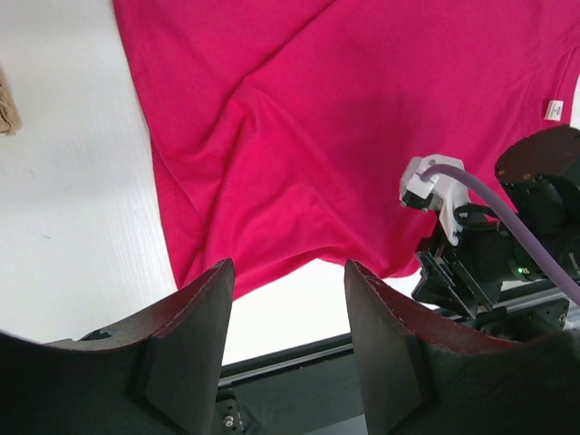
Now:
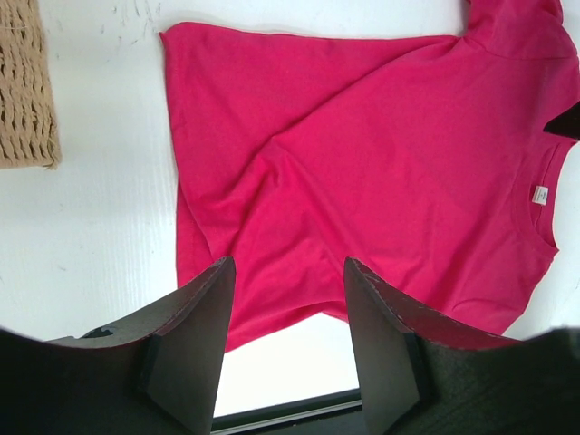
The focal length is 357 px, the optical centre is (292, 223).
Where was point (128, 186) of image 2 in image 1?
[97, 146]
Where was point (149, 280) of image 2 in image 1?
[136, 241]
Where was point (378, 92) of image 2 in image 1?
[360, 12]
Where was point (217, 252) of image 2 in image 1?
[201, 207]
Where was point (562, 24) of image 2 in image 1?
out of view
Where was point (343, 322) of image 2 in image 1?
[343, 266]
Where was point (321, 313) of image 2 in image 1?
[317, 259]
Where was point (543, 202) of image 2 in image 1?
[557, 118]
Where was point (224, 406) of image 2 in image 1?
[232, 353]
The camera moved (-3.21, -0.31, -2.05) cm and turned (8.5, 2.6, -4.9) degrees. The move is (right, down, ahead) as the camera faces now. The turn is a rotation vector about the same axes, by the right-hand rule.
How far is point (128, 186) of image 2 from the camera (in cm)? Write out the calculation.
Match in image 1: (97, 146)
Lens distortion: small
Corrected for the turn = (97, 146) rotated by (-8.5, -2.6, 4.9) degrees = (86, 182)
Shift in x = 86 - 128 = -42 px
Pixels from centre = 86 - 292 = -206 px
Depth = (focal length × move right - pixels from centre × move ahead) / shift = (357 × (-3.21) - (-206) × (-2.05)) / (-42) = (-1145.97 - 422.3) / (-42) = -1568.27 / (-42) = 37.3 cm
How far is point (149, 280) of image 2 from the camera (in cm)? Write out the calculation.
Match in image 1: (136, 241)
Lens distortion: small
Corrected for the turn = (136, 241) rotated by (-8.5, -2.6, 4.9) degrees = (110, 281)
Shift in x = 110 - 149 = -39 px
Pixels from centre = 110 - 292 = -182 px
Depth = (focal length × move right - pixels from centre × move ahead) / shift = (357 × (-3.21) - (-182) × (-2.05)) / (-39) = (-1145.97 - 373.1) / (-39) = -1519.07 / (-39) = 39.0 cm
